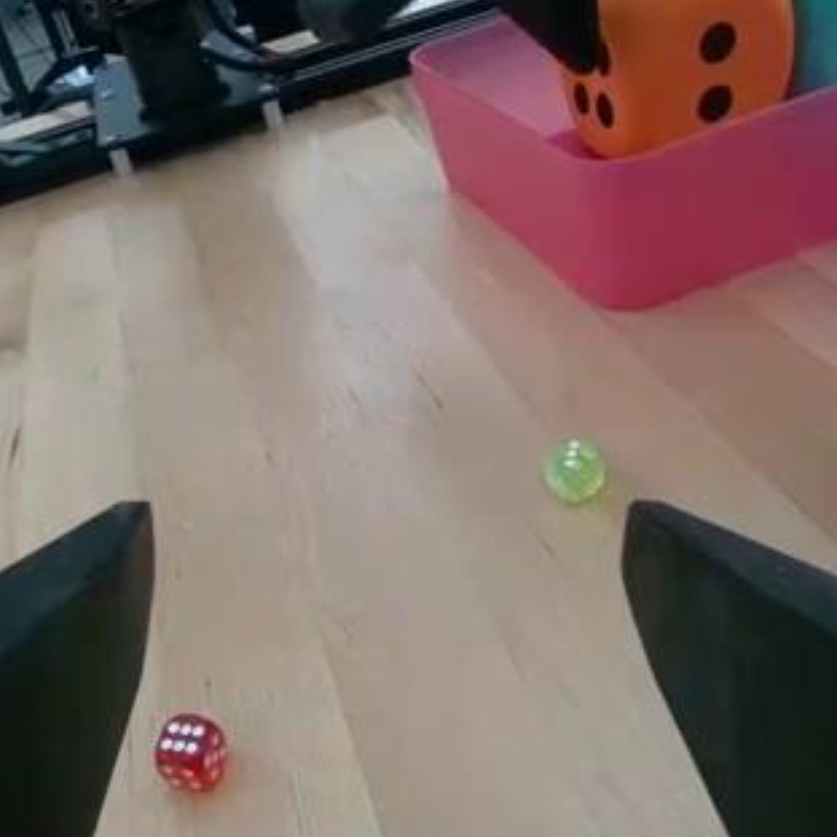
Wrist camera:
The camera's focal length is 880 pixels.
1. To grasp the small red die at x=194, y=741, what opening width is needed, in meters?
The breadth of the small red die at x=194, y=741 is about 0.018 meters.
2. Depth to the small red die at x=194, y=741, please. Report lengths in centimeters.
The estimated depth of the small red die at x=194, y=741 from the camera is 21.9 centimeters.
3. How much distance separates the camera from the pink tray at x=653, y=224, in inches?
From the viewpoint of this photo, the pink tray at x=653, y=224 is 12.6 inches away.
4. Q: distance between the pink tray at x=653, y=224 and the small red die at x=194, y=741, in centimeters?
The small red die at x=194, y=741 lies at a distance from the pink tray at x=653, y=224 of about 23.8 centimeters.
